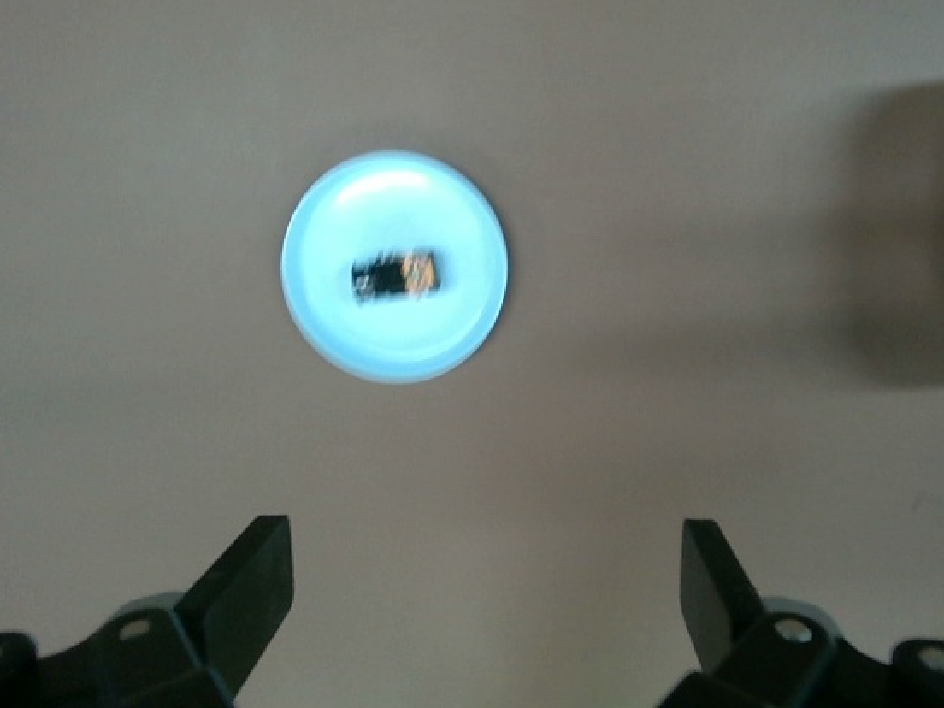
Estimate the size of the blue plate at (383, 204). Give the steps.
True span ≈ 19.0 cm
Opposite edges: (394, 151), (394, 382)
Span in the image = 382 - 151 = 231 px
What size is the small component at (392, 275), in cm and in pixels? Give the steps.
True span ≈ 7.0 cm
Opposite edges: (353, 280), (436, 270)
Span in the image = √((436 - 353)² + (280 - 270)²) = 84 px
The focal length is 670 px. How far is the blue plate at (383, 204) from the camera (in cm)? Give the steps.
Distance = focal length · true span / span in the image = 670 · 19.0 / 231 = 55.1 cm
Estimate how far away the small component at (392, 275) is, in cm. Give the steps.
Distance = focal length · true span / span in the image = 670 · 7.0 / 84 = 55.8 cm
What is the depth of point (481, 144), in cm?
53.9
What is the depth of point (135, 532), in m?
0.608
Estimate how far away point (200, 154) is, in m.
0.542
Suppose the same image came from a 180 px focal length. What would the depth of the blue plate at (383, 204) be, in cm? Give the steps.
Distance = focal length · true span / span in the image = 180 · 19.0 / 231 = 14.8 cm
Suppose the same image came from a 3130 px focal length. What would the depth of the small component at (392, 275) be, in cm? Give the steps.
Distance = focal length · true span / span in the image = 3130 · 7.0 / 84 = 260.8 cm
